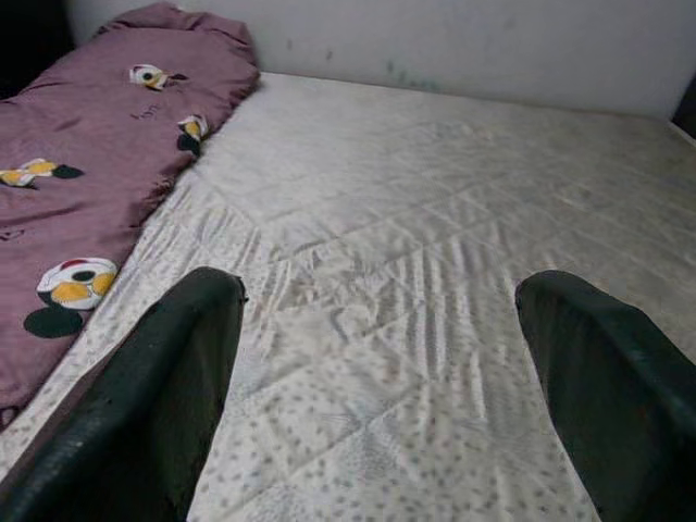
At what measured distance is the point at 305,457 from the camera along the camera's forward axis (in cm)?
42.7

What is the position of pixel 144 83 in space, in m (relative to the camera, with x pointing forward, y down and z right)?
(1.073, -0.423, -0.506)

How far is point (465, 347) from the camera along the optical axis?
0.552 m

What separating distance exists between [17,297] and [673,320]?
34.10 inches

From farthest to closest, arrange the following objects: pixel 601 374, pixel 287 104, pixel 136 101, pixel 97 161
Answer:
pixel 287 104 → pixel 136 101 → pixel 97 161 → pixel 601 374

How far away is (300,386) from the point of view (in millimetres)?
488

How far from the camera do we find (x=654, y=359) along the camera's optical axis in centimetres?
6.5

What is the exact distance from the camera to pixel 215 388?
0.085 m

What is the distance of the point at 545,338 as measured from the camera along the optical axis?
0.307 ft

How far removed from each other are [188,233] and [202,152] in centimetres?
27.7

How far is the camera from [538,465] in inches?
17.33

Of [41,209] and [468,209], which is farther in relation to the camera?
[468,209]

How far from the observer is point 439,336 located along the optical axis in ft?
1.848

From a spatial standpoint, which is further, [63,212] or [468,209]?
[468,209]

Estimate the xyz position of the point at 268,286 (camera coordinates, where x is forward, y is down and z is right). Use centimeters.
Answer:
(60.9, 4.1, -11.5)

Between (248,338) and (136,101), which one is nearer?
(248,338)

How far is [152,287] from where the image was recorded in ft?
1.939

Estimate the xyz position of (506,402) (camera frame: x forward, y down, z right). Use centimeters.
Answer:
(49.5, 16.3, 17.2)

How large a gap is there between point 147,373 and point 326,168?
850mm

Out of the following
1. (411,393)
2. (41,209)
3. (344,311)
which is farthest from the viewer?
(41,209)

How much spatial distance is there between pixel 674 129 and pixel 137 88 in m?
1.421

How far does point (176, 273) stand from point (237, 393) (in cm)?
22.2

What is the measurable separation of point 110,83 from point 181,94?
169mm
